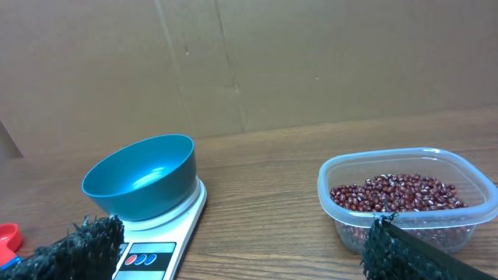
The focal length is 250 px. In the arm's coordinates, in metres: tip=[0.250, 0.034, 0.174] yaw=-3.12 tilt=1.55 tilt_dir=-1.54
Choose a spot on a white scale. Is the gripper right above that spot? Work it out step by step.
White scale: at (158, 236)
Going straight down, the gripper lands: below the picture
Gap right in the picture ≈ -0.158 m
Gap up in the picture ≈ 0.178 m
Picture right, in the arm's axes = (cos(yaw), sin(yaw)) = (cos(-3.12), sin(-3.12)) = (-1.000, -0.022)
Picture up, in the arm's axes = (-sin(yaw), cos(yaw)) = (0.022, -1.000)
Move = gap right × picture right + gap up × picture up = -0.158 × (-1.000, -0.022) + 0.178 × (0.022, -1.000) = (0.162, -0.175) m
Target = tip + move = (0.250, 0.034) + (0.162, -0.175) = (0.412, -0.141) m
Length of the move = √(0.162² + (-0.175)²) = 0.238 m
Lined up (within 0.02 m)? 0.238 ≥ 0.02, so no
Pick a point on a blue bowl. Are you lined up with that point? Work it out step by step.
Blue bowl: at (138, 194)
Going straight down, the gripper lands: below the picture
Gap right in the picture ≈ -0.158 m
Gap up in the picture ≈ 0.180 m
Picture right, in the arm's axes = (cos(yaw), sin(yaw)) = (cos(-3.12), sin(-3.12)) = (-1.000, -0.022)
Picture up, in the arm's axes = (-sin(yaw), cos(yaw)) = (0.022, -1.000)
Move = gap right × picture right + gap up × picture up = -0.158 × (-1.000, -0.022) + 0.180 × (0.022, -1.000) = (0.162, -0.177) m
Target = tip + move = (0.250, 0.034) + (0.162, -0.177) = (0.412, -0.143) m
Length of the move = √(0.162² + (-0.177)²) = 0.240 m
Lined up (within 0.02 m)? 0.240 ≥ 0.02, so no
